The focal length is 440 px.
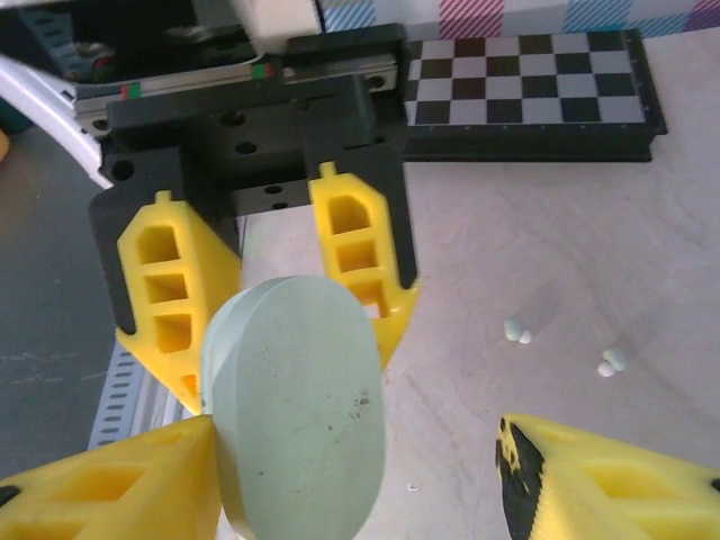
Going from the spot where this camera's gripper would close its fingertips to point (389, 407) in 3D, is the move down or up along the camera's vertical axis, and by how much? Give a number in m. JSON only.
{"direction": "down", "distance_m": 0.085}

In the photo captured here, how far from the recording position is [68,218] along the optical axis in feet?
1.86

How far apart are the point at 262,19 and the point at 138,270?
0.235 ft

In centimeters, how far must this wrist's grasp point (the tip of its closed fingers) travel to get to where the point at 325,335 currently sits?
2.3

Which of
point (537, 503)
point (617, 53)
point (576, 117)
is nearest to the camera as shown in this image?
point (537, 503)

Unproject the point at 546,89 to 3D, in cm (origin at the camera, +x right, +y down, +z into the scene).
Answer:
(21.9, -20.8, 50.1)

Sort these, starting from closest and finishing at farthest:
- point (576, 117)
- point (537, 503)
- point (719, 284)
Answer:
point (537, 503), point (719, 284), point (576, 117)

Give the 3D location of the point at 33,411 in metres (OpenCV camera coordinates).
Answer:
(-0.322, 0.140, 0.438)

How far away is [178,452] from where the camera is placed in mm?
73

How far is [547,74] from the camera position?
51.3 cm

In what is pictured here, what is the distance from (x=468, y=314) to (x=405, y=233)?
1.058ft

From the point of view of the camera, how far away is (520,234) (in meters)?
0.46

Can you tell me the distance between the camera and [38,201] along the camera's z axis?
59.1 cm

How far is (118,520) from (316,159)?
0.09 m

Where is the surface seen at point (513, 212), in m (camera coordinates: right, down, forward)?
(0.170, -0.064, 0.473)

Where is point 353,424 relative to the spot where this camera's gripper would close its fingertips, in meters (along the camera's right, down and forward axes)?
(-0.002, -0.002, 0.004)

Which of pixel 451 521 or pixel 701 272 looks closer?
pixel 451 521

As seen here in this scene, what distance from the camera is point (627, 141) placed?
18.17 inches

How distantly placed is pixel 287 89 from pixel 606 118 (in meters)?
0.47

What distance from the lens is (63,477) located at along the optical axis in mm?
66

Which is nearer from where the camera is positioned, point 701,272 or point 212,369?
point 212,369

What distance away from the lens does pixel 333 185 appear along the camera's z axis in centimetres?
11.7

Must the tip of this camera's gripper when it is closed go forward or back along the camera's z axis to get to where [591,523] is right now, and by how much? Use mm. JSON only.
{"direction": "back", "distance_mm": 36}

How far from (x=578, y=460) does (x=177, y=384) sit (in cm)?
9.7

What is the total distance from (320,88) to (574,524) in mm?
110

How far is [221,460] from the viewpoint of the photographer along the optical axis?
8.6cm
